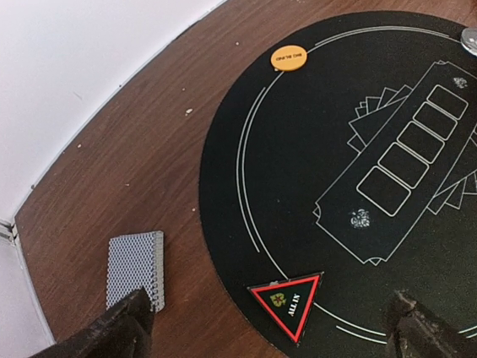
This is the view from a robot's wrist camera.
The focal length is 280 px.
Query: What side-to-side motion aligns the claw with the red triangle marker? I need it in mm.
Result: 16 mm to the right
Query: How much does the wrist need to advance for the fingertips to be even with the red triangle marker? I need it in mm.
Result: 92 mm
